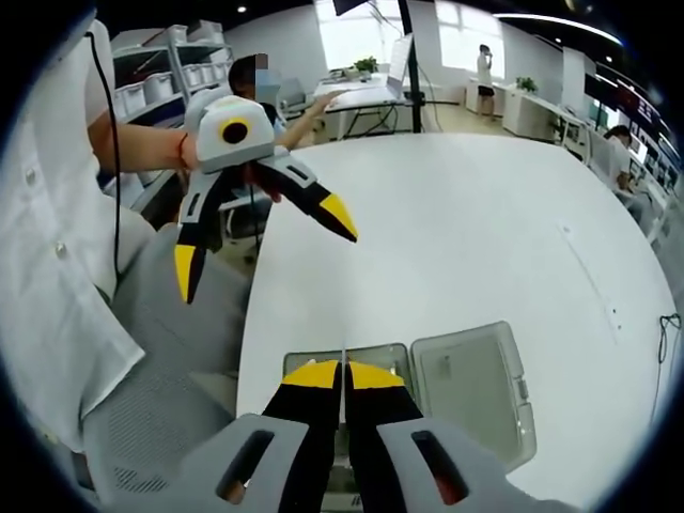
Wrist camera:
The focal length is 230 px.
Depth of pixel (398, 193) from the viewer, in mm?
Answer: About 404 millimeters
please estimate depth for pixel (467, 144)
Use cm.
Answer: About 53.0 centimeters
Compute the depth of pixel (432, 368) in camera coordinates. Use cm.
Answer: About 18.2 centimeters
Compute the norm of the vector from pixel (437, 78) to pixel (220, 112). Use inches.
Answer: About 194.6 inches
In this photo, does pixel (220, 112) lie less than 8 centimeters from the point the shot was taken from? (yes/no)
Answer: No
